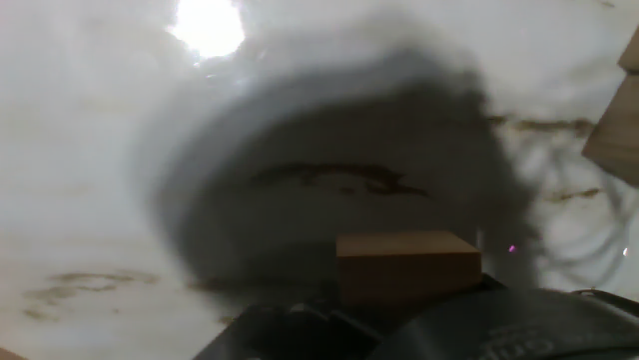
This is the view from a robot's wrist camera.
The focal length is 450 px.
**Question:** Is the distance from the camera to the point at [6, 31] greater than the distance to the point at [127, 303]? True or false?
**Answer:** false

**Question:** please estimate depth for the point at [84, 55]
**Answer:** 0.232 m

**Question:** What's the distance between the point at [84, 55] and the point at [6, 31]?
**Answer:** 0.037 m

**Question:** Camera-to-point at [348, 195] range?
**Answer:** 0.275 m

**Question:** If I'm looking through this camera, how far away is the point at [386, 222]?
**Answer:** 0.284 m

